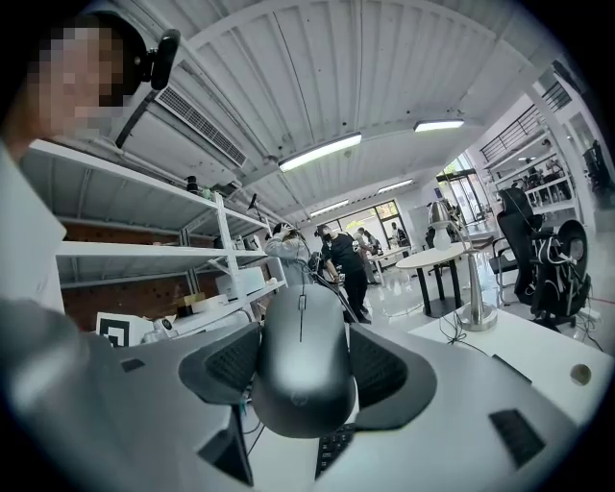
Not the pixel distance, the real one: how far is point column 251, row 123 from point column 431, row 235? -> 3.49 m
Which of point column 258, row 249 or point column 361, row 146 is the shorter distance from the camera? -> point column 258, row 249
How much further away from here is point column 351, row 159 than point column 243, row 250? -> 1.27 m
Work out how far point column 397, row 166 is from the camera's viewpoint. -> 3.22 m
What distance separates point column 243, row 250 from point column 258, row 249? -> 0.36 m
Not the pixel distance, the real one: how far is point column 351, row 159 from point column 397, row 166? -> 1.72 m
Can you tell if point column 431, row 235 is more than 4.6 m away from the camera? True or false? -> false
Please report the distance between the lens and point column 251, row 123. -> 1.36 m
